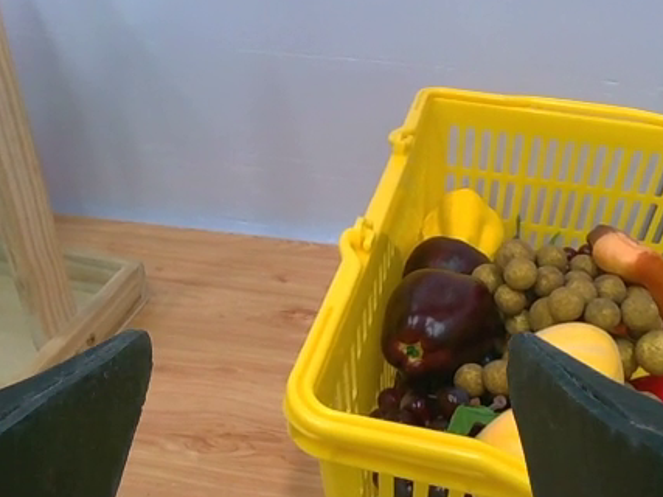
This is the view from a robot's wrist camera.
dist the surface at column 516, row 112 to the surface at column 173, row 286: 43 cm
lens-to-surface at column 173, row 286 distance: 72 cm
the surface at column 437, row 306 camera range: 39 cm
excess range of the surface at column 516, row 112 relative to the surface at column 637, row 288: 19 cm
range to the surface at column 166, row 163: 81 cm
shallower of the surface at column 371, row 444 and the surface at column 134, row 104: The surface at column 371, row 444
